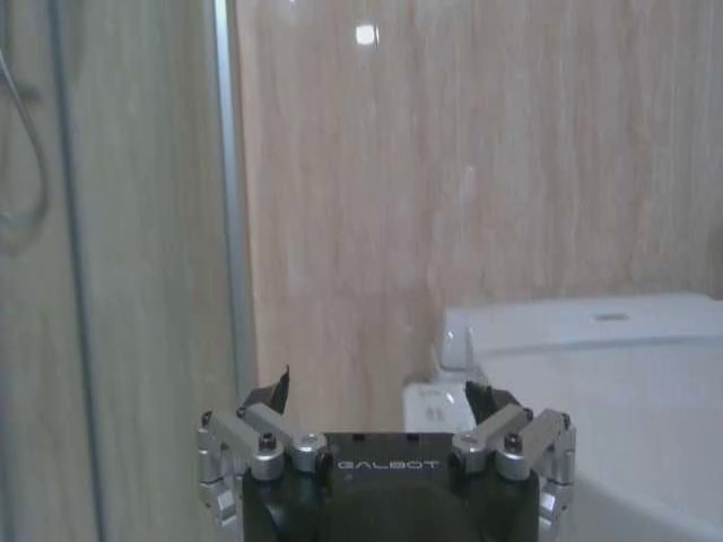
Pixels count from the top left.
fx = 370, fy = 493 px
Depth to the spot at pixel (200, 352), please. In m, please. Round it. Estimated at 0.74 meters.
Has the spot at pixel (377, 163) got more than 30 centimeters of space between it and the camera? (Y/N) Y
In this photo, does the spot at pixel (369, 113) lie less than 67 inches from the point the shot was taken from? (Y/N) Y
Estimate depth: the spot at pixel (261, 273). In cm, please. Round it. 70 centimeters.
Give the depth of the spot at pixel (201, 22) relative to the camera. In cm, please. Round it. Its depth is about 72 centimeters.
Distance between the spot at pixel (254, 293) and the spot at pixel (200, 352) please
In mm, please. Around 160 millimeters, point to point.
